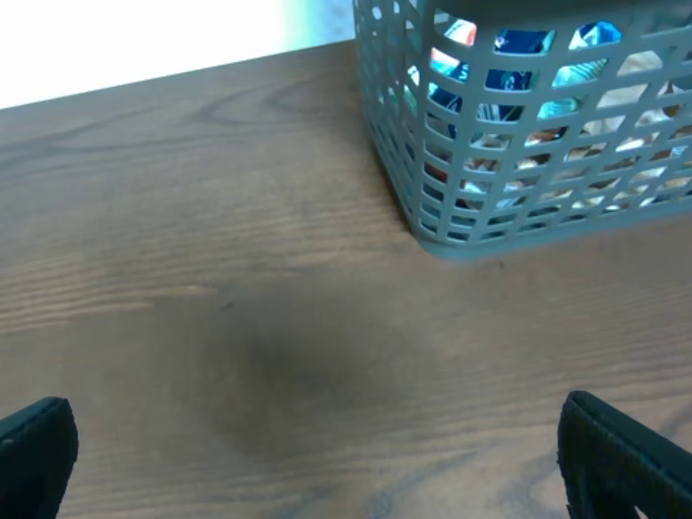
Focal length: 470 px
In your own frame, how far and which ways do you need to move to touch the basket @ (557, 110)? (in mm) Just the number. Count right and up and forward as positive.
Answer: 151, 32, 210
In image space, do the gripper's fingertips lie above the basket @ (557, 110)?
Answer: no
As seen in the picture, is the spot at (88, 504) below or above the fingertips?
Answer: below
